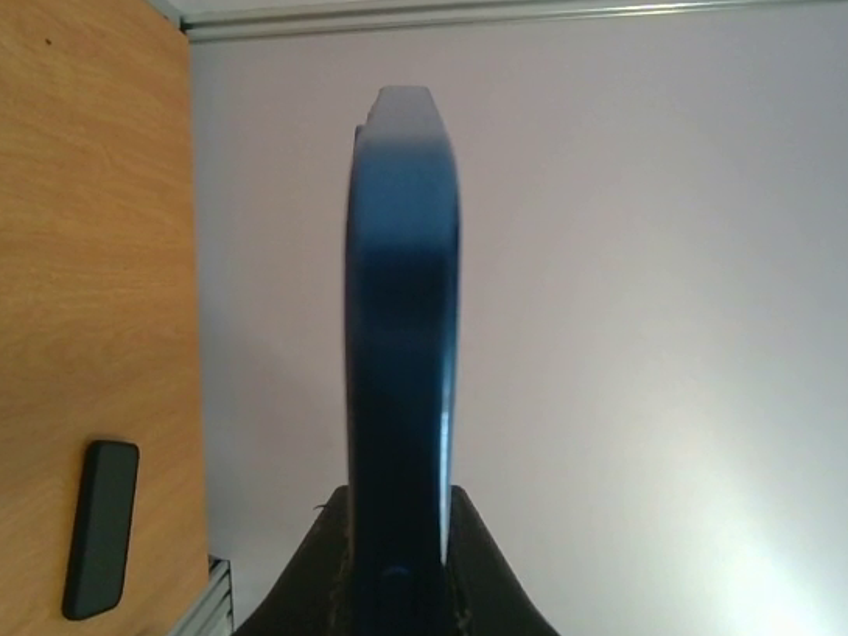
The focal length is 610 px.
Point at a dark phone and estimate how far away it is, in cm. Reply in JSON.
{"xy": [106, 503], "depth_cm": 54.9}
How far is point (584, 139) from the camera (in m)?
0.75
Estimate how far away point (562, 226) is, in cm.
76.3
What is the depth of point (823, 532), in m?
0.76
